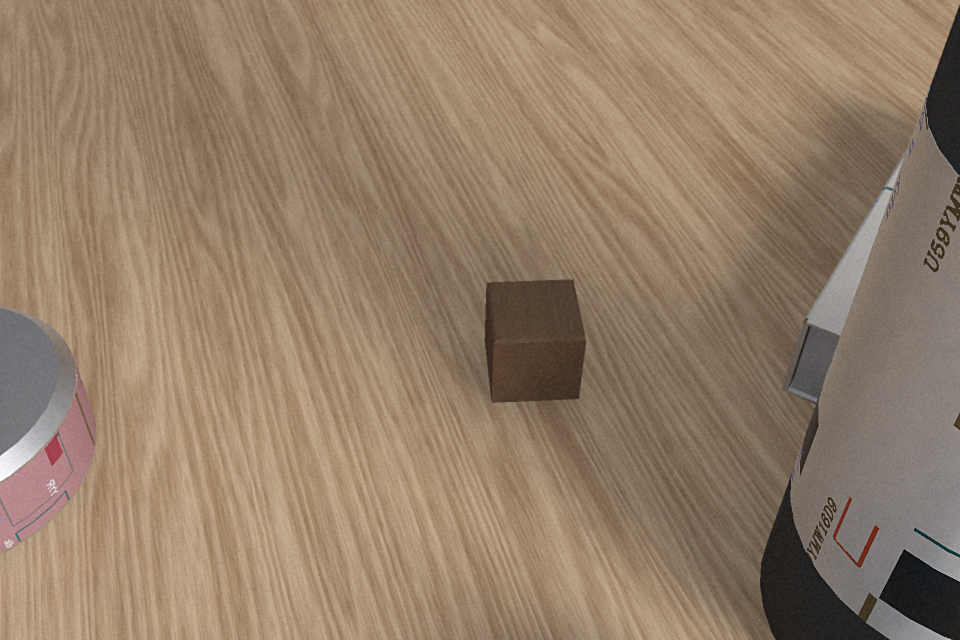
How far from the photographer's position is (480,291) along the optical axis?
1.284 feet

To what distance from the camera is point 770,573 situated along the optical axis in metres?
0.290

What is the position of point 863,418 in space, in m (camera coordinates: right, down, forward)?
(0.083, 0.021, 0.226)

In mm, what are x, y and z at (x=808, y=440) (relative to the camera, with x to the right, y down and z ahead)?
(83, 30, 263)

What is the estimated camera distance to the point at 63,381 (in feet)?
1.011

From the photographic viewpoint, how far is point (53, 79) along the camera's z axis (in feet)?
1.627

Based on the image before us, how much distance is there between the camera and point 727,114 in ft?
1.590

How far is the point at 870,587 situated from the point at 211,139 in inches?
13.20

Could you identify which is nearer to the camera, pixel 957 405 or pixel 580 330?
pixel 957 405

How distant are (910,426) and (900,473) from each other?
13 millimetres

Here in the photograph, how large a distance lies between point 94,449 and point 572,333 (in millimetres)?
155

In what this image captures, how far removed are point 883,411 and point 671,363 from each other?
0.148 meters

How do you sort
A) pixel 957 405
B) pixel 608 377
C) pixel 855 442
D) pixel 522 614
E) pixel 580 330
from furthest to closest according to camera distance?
pixel 608 377 > pixel 580 330 > pixel 522 614 > pixel 855 442 > pixel 957 405

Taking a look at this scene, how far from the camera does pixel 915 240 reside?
0.653ft

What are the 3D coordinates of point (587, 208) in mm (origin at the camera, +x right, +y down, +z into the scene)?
(44, -46, 430)

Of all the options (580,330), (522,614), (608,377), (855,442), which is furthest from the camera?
(608,377)

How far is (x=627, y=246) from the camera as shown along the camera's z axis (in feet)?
1.353

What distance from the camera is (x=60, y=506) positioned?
309 millimetres

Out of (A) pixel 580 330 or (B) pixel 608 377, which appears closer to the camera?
(A) pixel 580 330

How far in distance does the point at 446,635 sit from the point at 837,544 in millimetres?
108

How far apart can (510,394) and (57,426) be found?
140 millimetres

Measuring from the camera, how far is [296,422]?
0.343m

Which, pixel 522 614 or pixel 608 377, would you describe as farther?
pixel 608 377
